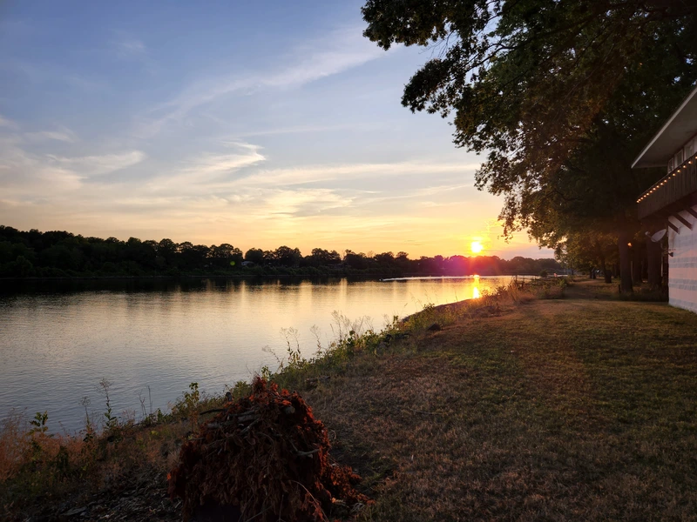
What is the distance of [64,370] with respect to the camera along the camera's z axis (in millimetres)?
17141

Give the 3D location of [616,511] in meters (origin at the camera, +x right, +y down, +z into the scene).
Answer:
(2.55, 2.38, 4.29)

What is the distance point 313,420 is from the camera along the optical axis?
505cm

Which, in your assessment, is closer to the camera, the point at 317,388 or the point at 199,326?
the point at 317,388

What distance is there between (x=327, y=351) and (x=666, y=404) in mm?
10524

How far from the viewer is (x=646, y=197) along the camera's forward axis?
68.0 feet

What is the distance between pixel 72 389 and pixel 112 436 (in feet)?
27.9

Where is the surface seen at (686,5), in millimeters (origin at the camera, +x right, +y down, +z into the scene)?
(6937, -5240, 9250)

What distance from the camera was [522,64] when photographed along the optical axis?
9.59 m

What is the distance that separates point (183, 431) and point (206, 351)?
13095 millimetres

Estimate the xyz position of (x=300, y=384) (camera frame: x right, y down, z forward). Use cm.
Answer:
(-113, 291, 1057)

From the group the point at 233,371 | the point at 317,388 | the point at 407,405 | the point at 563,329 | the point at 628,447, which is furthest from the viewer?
the point at 233,371

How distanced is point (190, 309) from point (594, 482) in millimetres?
37592

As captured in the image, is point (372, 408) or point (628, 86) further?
point (628, 86)

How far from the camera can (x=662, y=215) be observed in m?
20.1

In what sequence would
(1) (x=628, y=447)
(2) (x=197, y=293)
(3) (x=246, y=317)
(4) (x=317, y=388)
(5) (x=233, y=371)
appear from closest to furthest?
1. (1) (x=628, y=447)
2. (4) (x=317, y=388)
3. (5) (x=233, y=371)
4. (3) (x=246, y=317)
5. (2) (x=197, y=293)

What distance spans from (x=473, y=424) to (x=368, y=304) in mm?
37000

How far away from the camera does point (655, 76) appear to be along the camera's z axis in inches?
712

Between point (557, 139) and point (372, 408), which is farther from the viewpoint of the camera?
point (557, 139)

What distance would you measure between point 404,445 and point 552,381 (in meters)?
3.95

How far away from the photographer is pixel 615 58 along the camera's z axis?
36.0 feet

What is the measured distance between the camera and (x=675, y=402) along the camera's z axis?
7.22 meters

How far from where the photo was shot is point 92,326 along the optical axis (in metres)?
28.2
